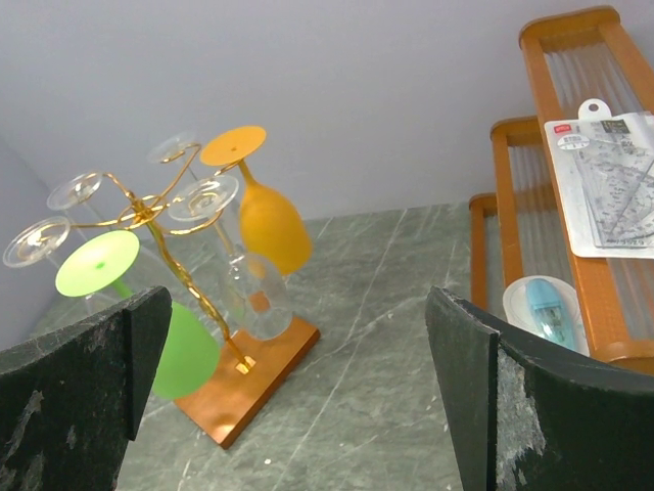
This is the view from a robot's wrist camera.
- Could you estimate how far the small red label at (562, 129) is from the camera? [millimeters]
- 399 millimeters.
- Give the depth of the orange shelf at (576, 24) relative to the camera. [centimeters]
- 54 centimeters.
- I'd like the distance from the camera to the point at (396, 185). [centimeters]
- 82 centimeters.
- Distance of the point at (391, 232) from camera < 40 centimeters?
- No.
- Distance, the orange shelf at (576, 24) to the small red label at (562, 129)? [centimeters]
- 24 centimeters.
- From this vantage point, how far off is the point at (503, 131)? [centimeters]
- 66 centimeters.
